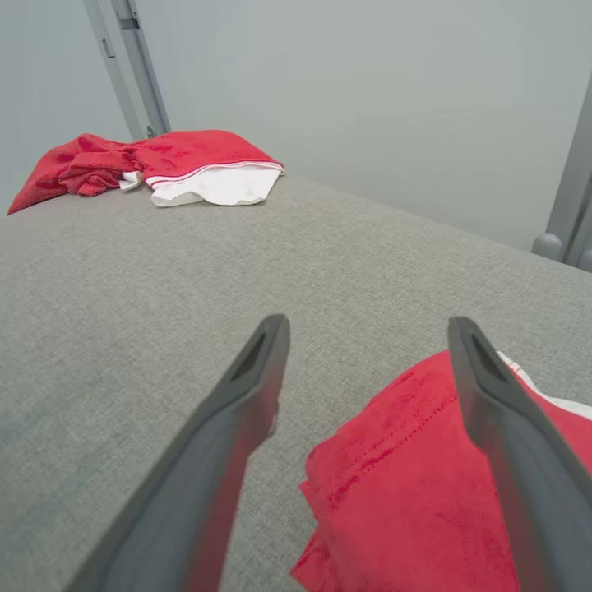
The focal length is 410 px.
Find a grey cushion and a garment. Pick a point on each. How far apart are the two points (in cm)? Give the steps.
Grey cushion: at (37, 339), depth ≈ 27.9 cm
Garment: at (205, 163), depth ≈ 50.0 cm
Difference across the image ≈ 19.8 cm
Depth difference = 50.0 - 27.9 = 22.1 cm
Straight-line distance = sqrt(difference across the image^2 + depth difference^2) = sqrt(19.8^2 + 22.1^2) = 29.7 cm
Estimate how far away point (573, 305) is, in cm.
29.1
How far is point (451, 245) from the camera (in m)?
0.368
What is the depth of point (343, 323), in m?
0.272
